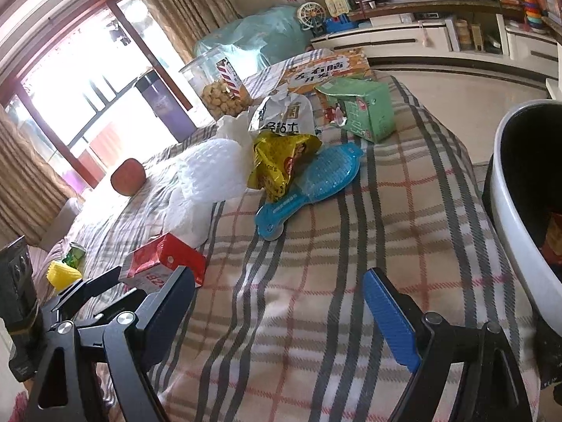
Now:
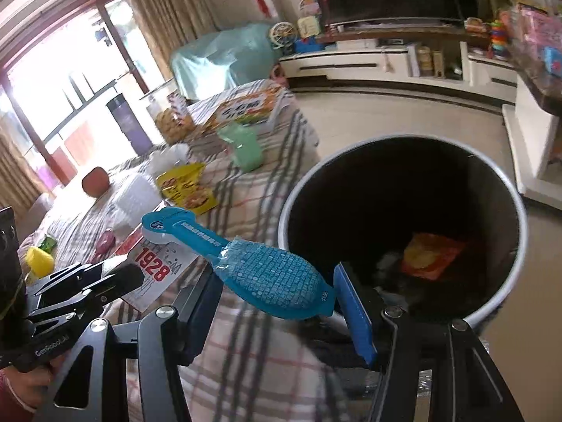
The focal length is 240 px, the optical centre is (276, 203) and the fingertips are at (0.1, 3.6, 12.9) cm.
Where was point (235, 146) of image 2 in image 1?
[367, 103]
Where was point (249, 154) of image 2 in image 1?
[381, 115]
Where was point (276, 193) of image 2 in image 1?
[455, 166]
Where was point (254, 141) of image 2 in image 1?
[386, 97]
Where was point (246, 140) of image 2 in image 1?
[376, 96]
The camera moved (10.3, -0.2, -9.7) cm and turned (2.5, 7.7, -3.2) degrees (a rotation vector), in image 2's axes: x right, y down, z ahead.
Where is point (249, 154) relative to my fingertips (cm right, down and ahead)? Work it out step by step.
In image 1: (381, 115)
Lens distortion: too large to triangulate
Estimated depth ≈ 29.5 cm
Right of the camera = (x − centre x) × depth ÷ focal length = (249 − 276) × 29.5 ÷ 240 = -3.3 cm
Down from the camera = (y − centre y) × depth ÷ focal length = (154 − 203) × 29.5 ÷ 240 = -6.0 cm
From the fingertips = (right, down, depth) − fingertips = (-3.3, -6.0, 29.5) − (0.1, 3.6, 12.9) = (-3.4, -9.6, 16.6) cm
Between the fingers? no
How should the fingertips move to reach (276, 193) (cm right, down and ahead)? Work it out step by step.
In image 1: (455, 166)
Lens distortion: too large to triangulate
Estimated depth ≈ 24.2 cm
Right of the camera = (x − centre x) × depth ÷ focal length = (276 − 276) × 24.2 ÷ 240 = 0.0 cm
Down from the camera = (y − centre y) × depth ÷ focal length = (193 − 203) × 24.2 ÷ 240 = -1.0 cm
From the fingertips = (right, down, depth) − fingertips = (0.0, -1.0, 24.2) − (0.1, 3.6, 12.9) = (-0.1, -4.6, 11.3) cm
Between the fingers? no
